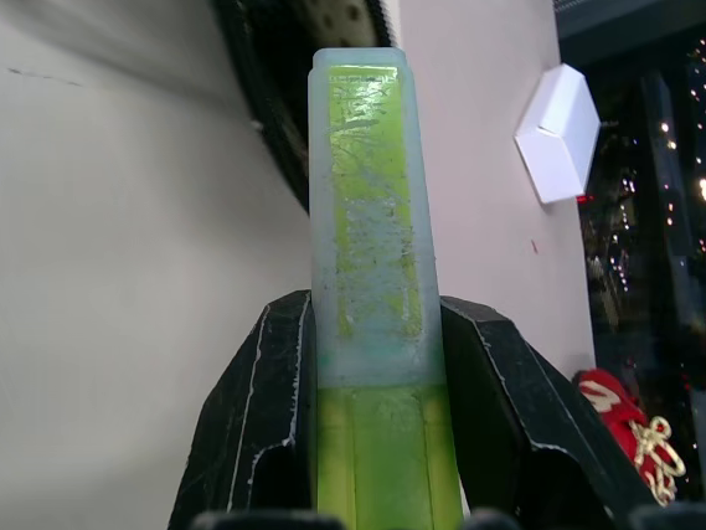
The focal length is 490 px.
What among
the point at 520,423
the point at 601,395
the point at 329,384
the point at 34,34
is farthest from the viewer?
the point at 601,395

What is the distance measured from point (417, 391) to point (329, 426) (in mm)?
16

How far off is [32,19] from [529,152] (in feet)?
1.421

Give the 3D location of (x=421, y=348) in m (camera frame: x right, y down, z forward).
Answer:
(0.012, 0.014, 0.086)

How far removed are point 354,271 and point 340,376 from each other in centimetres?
1.9

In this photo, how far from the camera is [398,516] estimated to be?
0.252 ft

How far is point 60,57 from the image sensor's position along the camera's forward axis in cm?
15.3

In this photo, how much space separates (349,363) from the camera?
0.276 feet

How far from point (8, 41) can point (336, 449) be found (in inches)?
6.08

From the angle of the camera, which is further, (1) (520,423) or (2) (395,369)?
(2) (395,369)

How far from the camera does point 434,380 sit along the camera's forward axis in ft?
0.276

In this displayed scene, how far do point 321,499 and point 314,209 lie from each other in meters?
0.052

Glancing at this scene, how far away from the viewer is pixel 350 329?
8.6 cm

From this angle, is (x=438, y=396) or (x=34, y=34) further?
(x=34, y=34)

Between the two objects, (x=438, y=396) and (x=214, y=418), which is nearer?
(x=214, y=418)

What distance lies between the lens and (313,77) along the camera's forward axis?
0.105 metres

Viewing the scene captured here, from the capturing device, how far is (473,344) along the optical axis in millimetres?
74

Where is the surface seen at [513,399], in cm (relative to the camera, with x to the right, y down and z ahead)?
(2.0, 1.7, 6.3)

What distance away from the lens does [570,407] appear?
0.209 ft

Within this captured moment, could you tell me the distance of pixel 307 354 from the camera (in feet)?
0.243

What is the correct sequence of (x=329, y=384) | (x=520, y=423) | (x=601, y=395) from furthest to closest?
1. (x=601, y=395)
2. (x=329, y=384)
3. (x=520, y=423)

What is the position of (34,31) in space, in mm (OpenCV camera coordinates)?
(-101, -74, 148)

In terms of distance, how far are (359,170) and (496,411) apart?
53mm
